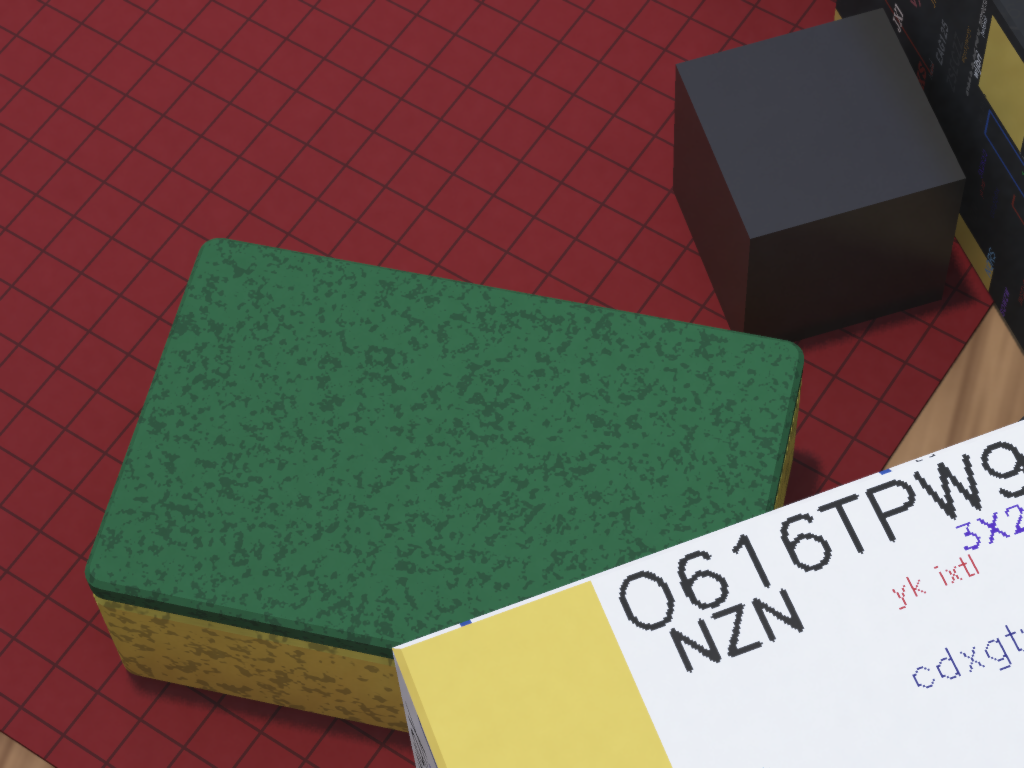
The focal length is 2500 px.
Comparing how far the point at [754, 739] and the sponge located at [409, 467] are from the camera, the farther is the sponge located at [409, 467].
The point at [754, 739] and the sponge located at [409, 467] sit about 16.8 cm from each other.
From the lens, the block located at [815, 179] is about 43.8 cm away.
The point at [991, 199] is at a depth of 45.3 cm.
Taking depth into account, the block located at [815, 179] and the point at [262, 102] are 12.3 cm apart.
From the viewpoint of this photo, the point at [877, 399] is 46.1 cm away.
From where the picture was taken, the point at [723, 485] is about 41.1 cm away.
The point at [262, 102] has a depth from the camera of 50.1 cm.
